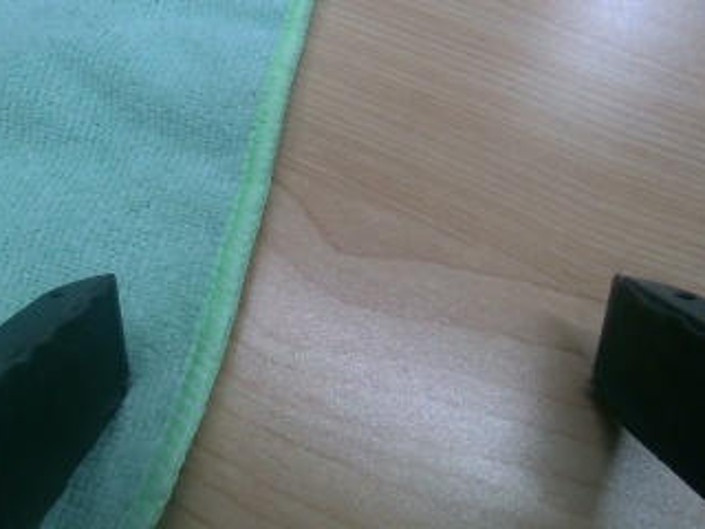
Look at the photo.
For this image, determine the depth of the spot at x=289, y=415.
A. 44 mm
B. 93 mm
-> B
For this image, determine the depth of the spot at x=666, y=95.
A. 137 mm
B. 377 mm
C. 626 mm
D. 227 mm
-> A
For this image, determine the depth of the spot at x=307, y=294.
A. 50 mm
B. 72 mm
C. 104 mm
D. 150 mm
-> C
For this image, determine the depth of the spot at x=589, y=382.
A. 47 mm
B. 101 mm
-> B
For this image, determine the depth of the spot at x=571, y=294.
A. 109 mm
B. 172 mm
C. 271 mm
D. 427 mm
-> A
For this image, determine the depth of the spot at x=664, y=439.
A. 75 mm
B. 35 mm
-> A
